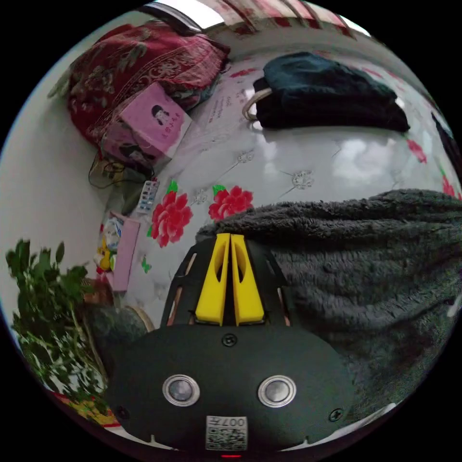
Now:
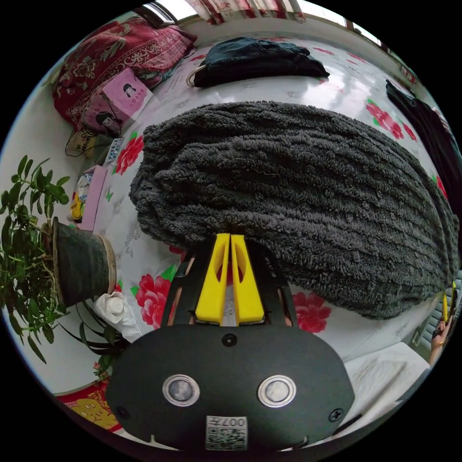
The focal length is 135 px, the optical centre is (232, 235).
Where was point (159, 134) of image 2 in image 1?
moved
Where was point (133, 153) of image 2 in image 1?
[175, 221]
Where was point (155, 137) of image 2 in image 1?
moved
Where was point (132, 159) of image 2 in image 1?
[174, 231]
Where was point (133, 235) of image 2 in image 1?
hidden
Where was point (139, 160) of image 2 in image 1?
[186, 242]
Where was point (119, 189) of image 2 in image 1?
[160, 269]
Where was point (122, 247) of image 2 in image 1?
hidden
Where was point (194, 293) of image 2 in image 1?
on the gripper
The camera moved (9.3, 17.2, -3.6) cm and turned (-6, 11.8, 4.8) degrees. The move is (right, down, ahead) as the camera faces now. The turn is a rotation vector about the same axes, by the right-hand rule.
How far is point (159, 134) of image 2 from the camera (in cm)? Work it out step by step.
Match in image 1: it moved, so can't triangulate
Depth: about 13.1 cm
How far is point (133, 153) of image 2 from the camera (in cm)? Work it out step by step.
Match in image 1: (175, 221)
Lens distortion: too large to triangulate
Depth: about 25.6 cm
